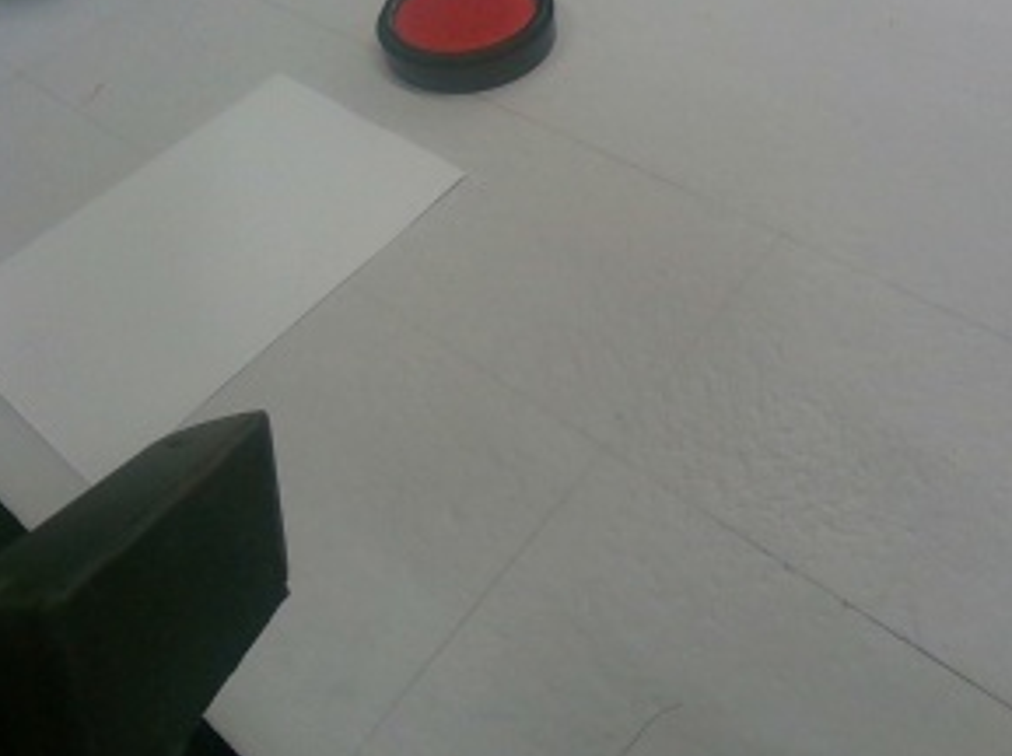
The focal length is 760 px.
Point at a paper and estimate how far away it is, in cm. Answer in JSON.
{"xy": [113, 323], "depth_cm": 23.6}
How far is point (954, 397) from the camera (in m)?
0.20
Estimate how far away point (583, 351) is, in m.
0.22
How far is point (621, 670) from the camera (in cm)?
17.0
